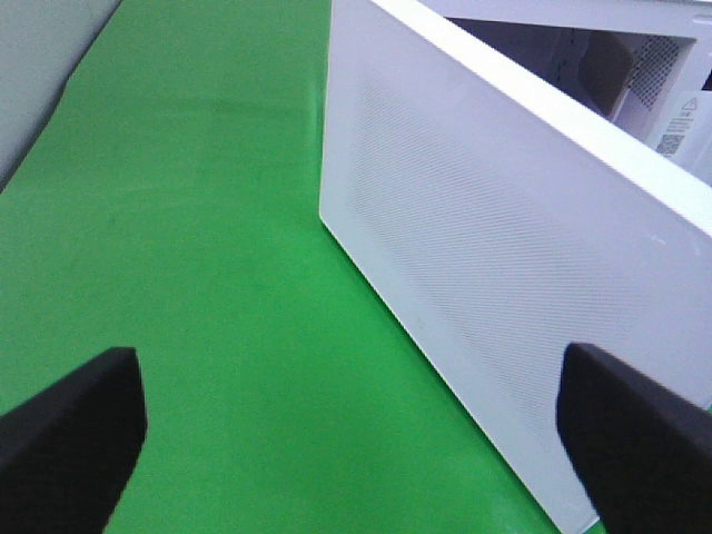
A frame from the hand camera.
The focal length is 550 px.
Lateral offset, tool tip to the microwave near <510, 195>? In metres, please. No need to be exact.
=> right: 0.08
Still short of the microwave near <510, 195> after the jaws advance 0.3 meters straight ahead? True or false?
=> false
